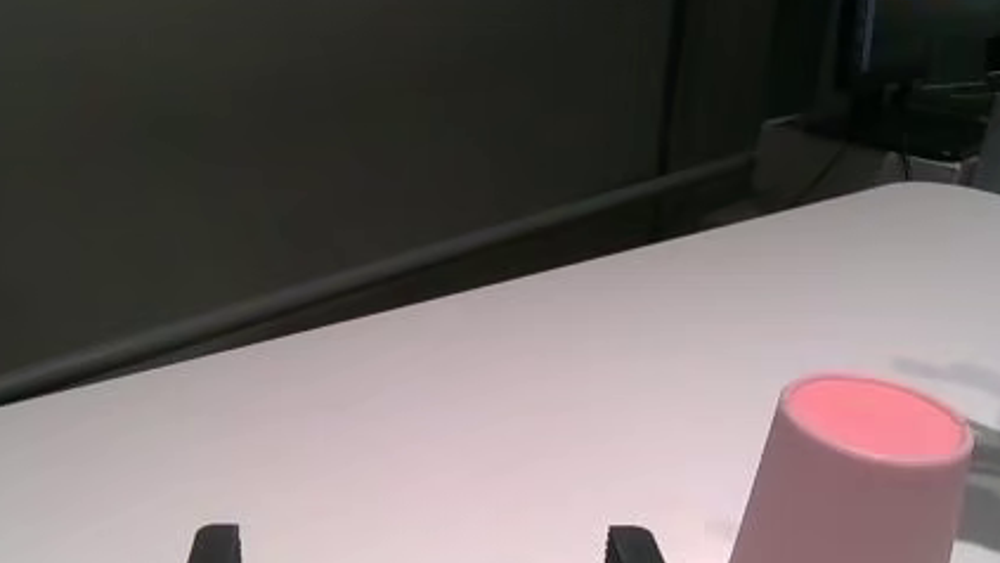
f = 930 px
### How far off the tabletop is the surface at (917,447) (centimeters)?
about 8.3 centimetres

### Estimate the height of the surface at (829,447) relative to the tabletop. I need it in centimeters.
about 8.2 centimetres

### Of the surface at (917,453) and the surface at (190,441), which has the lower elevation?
the surface at (190,441)

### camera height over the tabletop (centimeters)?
about 21.7 centimetres

